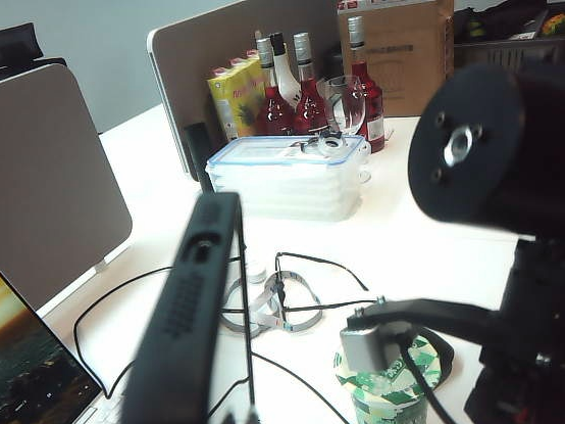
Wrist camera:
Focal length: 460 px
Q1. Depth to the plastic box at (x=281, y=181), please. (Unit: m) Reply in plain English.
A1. The camera is separated from the plastic box at (x=281, y=181) by 0.831 m.

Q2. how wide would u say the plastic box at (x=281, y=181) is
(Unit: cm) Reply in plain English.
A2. Edge to edge, the plastic box at (x=281, y=181) spans 16.1 cm.

